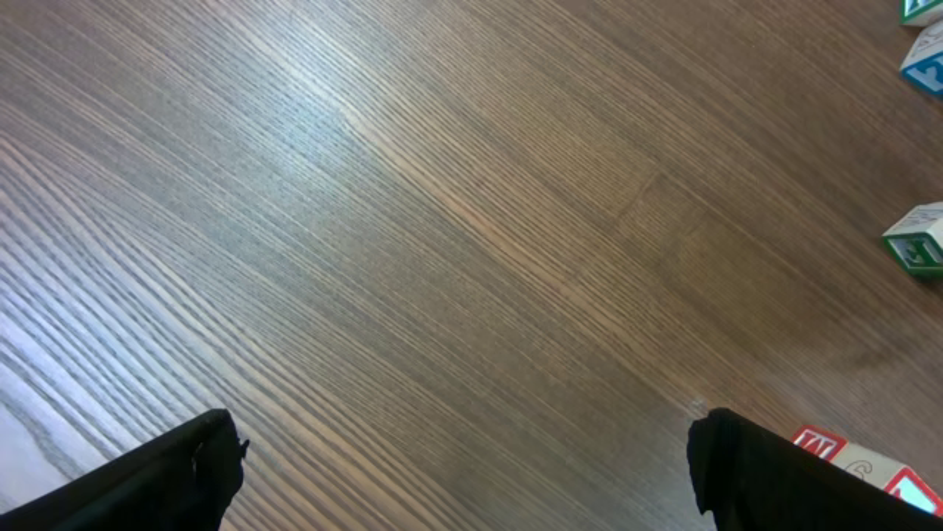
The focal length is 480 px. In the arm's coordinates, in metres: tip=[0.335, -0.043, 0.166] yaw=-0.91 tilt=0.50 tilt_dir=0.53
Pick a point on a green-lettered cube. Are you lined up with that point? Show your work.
Green-lettered cube: at (915, 236)
Going straight down, the gripper lands at: (449, 337)
Error right in the image ≈ 0.265 m
Error up in the image ≈ 0.060 m
Image right, in the arm's axes = (cos(yaw), sin(yaw)) = (cos(-0.91), sin(-0.91)) = (0.614, -0.790)
Image up, in the arm's axes = (-sin(yaw), cos(yaw)) = (0.790, 0.614)
Move = error right × image right + error up × image up = 0.265 × (0.614, -0.790) + 0.060 × (0.790, 0.614) = (0.210, -0.173) m
Goal = tip + move = (0.335, -0.043) + (0.210, -0.173) = (0.545, -0.216) m
Distance to move = √(0.210² + (-0.173)²) = 0.272 m
Lined up (within 0.02 m)? 0.272 ≥ 0.02, so no
